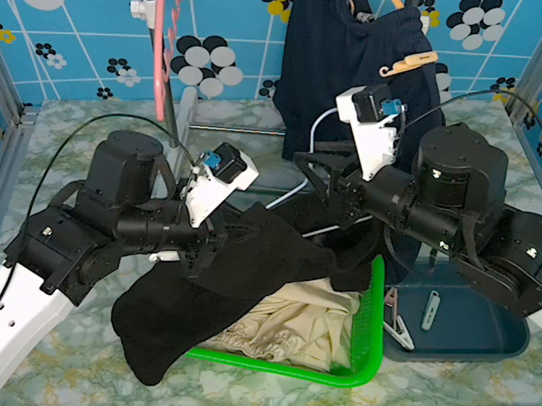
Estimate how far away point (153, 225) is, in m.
0.55
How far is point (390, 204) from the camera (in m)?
0.52
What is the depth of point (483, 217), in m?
0.45
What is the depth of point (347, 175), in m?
0.54
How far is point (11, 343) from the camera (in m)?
0.43
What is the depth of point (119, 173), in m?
0.49
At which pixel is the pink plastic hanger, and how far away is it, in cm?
(159, 82), 70.9 cm
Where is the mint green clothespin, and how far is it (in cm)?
(432, 311), 89.0 cm
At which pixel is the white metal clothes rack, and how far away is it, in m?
(178, 101), 1.191 m
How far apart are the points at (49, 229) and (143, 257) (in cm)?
14.0
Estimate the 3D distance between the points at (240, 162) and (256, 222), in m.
0.12
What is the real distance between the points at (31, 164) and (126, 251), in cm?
67.4
